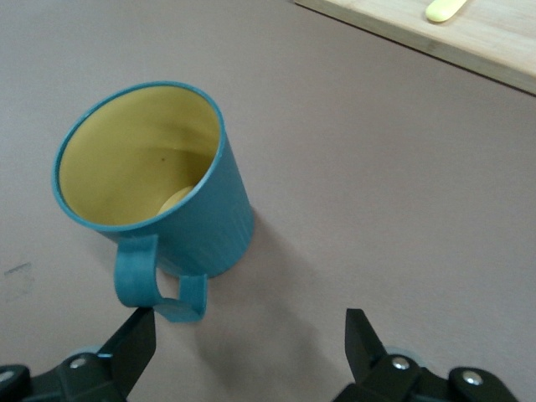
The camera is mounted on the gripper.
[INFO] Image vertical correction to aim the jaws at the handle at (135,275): up
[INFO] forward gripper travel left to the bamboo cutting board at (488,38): 11.6 cm
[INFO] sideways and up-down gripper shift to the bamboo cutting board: right 18.8 cm, up 18.9 cm
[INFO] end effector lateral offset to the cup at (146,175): left 6.6 cm
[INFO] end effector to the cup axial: 4.1 cm
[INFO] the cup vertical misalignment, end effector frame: up 7.7 cm
